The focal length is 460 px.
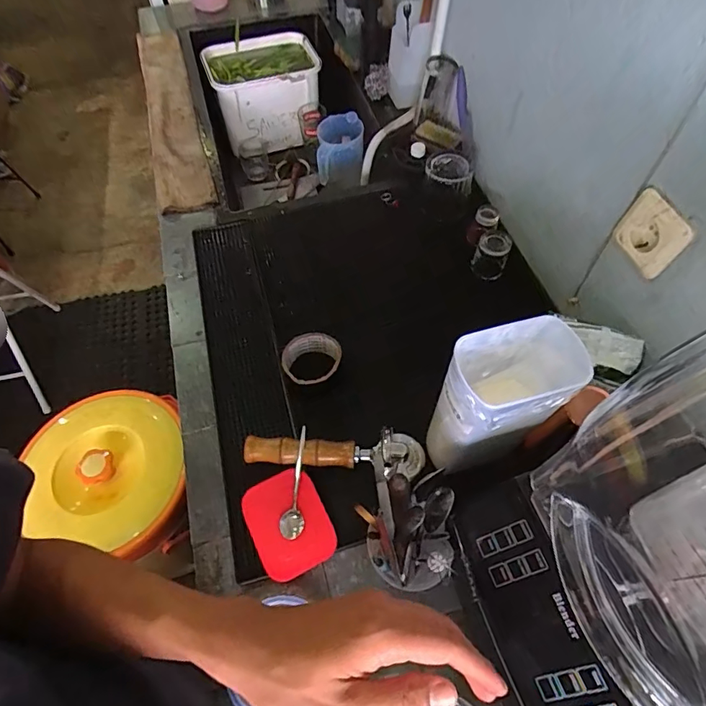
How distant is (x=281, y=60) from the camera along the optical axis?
1.224 m

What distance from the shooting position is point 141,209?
80.90 inches

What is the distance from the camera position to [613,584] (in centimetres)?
35.6

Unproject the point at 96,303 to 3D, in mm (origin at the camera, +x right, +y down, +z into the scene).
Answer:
(-1028, -198, 1854)

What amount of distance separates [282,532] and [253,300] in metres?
0.496

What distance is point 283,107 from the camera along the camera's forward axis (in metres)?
1.172

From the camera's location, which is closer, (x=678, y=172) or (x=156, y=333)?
(x=678, y=172)

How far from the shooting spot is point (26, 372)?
4.933 feet

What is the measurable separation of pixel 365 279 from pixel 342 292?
6.0 cm

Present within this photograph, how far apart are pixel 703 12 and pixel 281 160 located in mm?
1017

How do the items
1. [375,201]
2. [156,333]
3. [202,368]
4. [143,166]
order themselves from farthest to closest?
1. [143,166]
2. [156,333]
3. [375,201]
4. [202,368]

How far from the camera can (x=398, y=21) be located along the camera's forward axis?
898 millimetres

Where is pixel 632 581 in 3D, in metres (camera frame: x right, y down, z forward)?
(0.211, 0.172, 0.349)

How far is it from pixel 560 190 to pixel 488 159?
0.234 m

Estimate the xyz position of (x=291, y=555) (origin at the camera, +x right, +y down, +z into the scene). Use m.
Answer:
(-0.072, 0.236, 0.541)

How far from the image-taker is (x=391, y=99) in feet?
3.422

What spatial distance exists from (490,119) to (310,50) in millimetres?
657

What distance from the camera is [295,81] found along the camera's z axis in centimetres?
114.9

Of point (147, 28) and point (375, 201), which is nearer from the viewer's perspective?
point (375, 201)

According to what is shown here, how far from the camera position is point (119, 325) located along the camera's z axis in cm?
183.8

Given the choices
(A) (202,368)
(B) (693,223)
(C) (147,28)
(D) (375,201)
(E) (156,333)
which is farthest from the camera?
(E) (156,333)

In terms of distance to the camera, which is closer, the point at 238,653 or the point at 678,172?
the point at 238,653

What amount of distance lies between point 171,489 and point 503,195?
774mm
